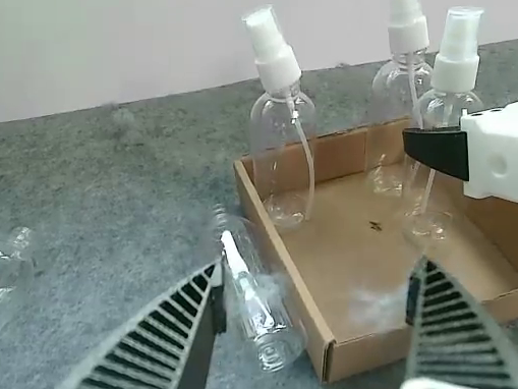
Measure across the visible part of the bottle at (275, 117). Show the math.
Physical size ≈ 3.9 cm
Opposite edges: (250, 119), (314, 115)
Size in the image = sqrt((314 - 250)^2 + (119 - 115)^2) = 64 px
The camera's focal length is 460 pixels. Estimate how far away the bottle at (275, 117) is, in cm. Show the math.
Depth = focal length * physical size / size in the image = 460 * 3.9 / 64 = 28.0 cm
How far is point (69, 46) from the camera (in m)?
0.416
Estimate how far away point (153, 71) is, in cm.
44.5
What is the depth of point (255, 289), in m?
0.273
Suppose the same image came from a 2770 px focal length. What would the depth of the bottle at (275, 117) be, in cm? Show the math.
Depth = focal length * physical size / size in the image = 2770 * 3.9 / 64 = 168.8 cm
